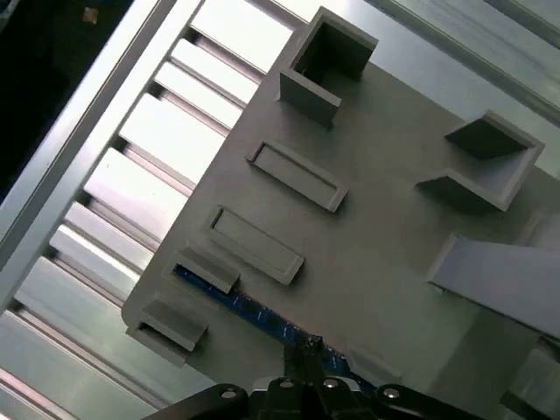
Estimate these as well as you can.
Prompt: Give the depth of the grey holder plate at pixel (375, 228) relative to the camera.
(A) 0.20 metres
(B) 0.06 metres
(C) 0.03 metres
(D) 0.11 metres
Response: A

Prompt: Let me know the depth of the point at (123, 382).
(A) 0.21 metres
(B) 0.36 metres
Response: A

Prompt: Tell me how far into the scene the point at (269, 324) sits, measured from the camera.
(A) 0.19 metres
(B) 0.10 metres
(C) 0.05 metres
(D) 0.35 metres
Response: A

